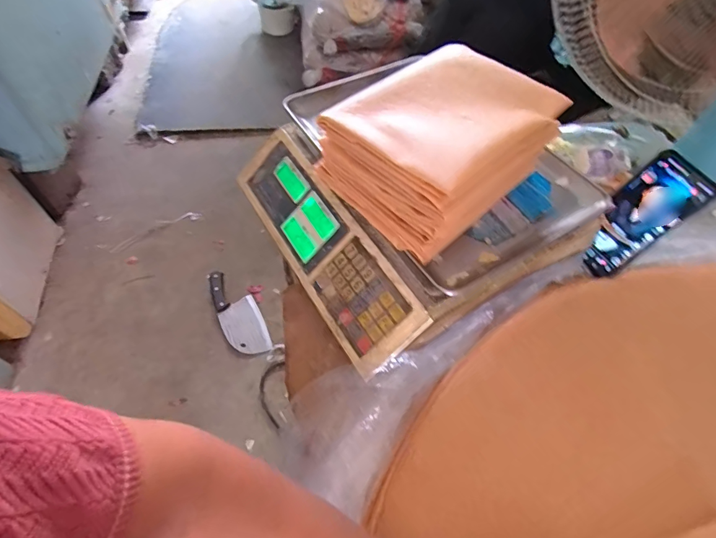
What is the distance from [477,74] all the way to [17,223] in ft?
3.250

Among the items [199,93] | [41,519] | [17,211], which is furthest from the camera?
[199,93]

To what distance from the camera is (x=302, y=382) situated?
486mm

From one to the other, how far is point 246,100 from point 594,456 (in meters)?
1.673

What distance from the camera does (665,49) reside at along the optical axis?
1.565 feet

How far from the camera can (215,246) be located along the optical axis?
110.3 cm

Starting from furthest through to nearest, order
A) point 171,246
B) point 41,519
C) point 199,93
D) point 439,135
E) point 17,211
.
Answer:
1. point 199,93
2. point 171,246
3. point 17,211
4. point 439,135
5. point 41,519

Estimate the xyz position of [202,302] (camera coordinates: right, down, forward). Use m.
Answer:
(-0.378, 0.082, 1.006)

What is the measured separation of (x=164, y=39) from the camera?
1.580 meters

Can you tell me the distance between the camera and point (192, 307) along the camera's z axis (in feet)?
3.280

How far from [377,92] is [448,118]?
7.6 centimetres

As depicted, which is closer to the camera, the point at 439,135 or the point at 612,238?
the point at 439,135

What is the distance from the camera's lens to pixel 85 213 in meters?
1.155

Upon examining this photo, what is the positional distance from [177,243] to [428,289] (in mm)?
911

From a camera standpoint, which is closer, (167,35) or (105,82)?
(105,82)

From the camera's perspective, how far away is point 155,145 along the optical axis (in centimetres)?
131.0

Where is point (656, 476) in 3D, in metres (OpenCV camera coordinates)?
(0.292, 0.203, 0.405)

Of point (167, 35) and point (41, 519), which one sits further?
point (167, 35)

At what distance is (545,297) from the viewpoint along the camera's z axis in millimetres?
489

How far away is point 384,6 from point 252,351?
1.093 metres

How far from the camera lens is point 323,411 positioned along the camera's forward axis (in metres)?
0.424

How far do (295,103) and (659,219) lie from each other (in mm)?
454

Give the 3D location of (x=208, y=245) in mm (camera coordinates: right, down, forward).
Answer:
(-402, -64, 1114)
